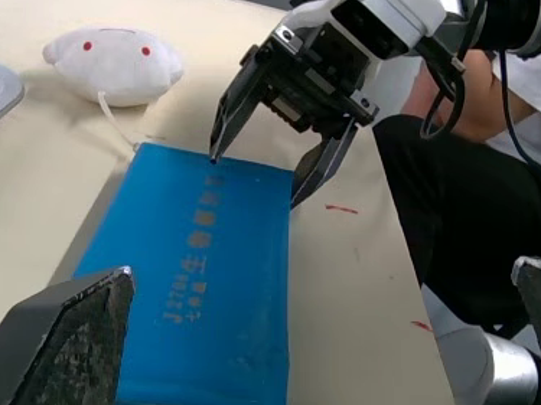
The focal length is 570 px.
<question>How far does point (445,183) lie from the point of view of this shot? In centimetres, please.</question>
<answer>85.1 cm</answer>
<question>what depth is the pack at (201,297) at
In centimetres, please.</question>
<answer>22.1 cm</answer>
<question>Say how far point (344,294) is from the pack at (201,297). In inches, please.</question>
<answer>3.1 in</answer>
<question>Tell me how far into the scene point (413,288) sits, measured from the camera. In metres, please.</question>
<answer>0.285 m</answer>
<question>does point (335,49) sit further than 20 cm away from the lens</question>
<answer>yes</answer>
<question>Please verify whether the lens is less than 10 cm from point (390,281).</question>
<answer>no</answer>
